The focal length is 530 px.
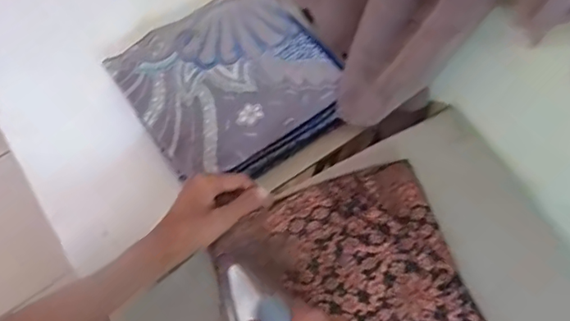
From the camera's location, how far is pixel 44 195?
0.780 metres

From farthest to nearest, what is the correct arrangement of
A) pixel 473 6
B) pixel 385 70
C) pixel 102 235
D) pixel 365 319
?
1. pixel 102 235
2. pixel 385 70
3. pixel 365 319
4. pixel 473 6

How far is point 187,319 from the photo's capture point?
544 millimetres

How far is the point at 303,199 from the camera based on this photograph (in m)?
0.575

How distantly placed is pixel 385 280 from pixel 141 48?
468 millimetres

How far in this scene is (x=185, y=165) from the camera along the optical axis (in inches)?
27.84

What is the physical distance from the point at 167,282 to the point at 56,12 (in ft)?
2.154

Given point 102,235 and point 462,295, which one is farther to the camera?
point 102,235

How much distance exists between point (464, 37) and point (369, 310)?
295 mm

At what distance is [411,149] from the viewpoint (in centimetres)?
68.6

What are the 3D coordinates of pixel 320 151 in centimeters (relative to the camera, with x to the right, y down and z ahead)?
(5.1, -1.4, 79.5)

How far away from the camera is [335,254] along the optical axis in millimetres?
580

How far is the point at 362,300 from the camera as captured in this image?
57.5 cm

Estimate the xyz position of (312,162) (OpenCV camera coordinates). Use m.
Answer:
(0.039, 0.001, 0.791)

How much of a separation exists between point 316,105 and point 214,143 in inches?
6.14

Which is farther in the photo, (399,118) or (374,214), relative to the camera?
(399,118)

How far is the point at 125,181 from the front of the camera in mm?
716

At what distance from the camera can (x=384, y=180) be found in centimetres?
60.7

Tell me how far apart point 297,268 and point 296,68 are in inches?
12.99

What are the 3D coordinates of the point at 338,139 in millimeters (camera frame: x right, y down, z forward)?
(79, -32, 802)

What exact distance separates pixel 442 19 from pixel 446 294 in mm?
279

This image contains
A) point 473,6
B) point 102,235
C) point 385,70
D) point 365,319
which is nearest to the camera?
point 473,6

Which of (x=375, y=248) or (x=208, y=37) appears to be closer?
(x=375, y=248)
